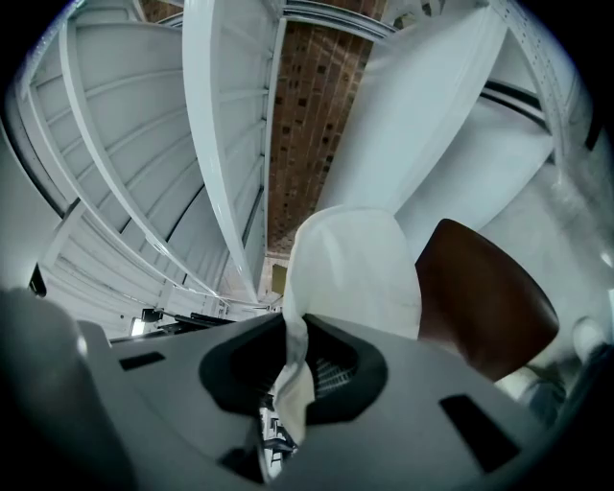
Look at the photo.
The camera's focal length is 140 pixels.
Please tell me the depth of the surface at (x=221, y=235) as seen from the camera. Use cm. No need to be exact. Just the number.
131
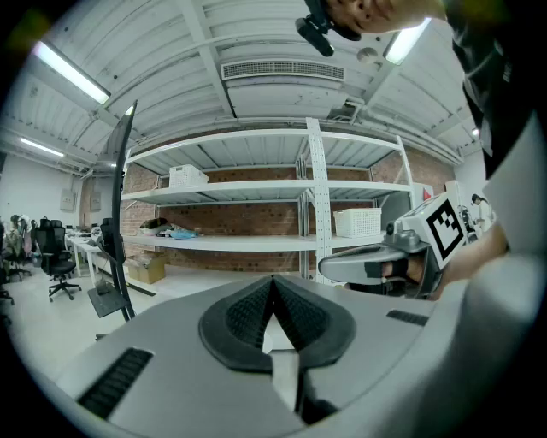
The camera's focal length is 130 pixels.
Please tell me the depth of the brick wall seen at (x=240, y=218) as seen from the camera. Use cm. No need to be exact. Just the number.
150
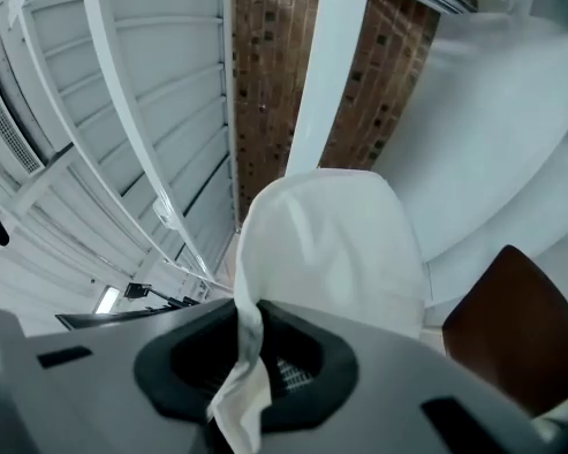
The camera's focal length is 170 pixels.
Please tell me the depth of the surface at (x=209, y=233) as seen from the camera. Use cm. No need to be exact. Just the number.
103
